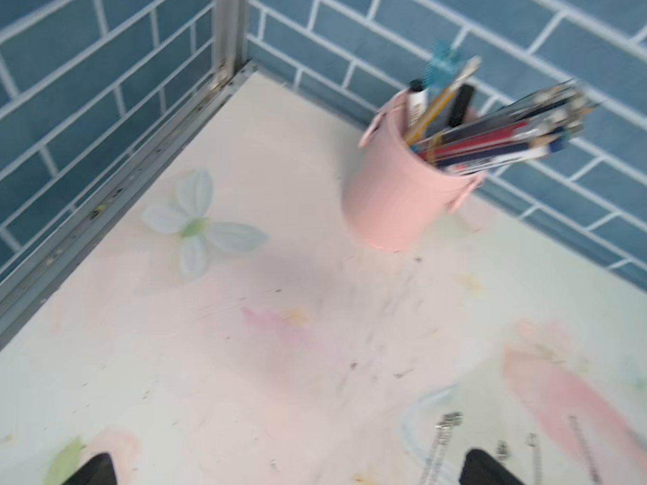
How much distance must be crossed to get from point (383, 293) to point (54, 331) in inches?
11.30

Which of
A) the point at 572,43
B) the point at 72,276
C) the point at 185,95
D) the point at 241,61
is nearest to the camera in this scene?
the point at 72,276

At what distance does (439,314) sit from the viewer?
1.203ft

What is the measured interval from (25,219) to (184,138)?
0.558ft

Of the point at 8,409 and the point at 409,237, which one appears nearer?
the point at 8,409

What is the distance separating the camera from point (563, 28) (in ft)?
1.031

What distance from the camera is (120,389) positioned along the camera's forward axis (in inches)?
9.86

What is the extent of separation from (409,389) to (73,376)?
27.6cm

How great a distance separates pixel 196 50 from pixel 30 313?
0.338 metres

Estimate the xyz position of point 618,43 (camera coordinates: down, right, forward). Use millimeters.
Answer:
(-146, 228, 310)

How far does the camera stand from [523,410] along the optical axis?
0.348m

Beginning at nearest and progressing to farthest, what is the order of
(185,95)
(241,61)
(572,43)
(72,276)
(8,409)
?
(8,409), (72,276), (572,43), (241,61), (185,95)

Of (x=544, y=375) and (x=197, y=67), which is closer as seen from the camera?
(x=544, y=375)

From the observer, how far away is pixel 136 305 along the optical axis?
0.281 metres

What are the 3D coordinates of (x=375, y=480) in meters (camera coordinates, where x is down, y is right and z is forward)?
(0.177, 0.039, 0.279)

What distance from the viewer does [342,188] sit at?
406 mm

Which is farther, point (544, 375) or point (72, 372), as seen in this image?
point (544, 375)

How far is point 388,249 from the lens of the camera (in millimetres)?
384

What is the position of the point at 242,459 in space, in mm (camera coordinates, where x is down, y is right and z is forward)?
(153, -62, 256)

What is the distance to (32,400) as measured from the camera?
0.754 feet

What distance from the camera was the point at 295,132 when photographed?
0.429 meters

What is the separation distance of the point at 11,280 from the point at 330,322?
27.3 centimetres

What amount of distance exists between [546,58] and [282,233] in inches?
10.78
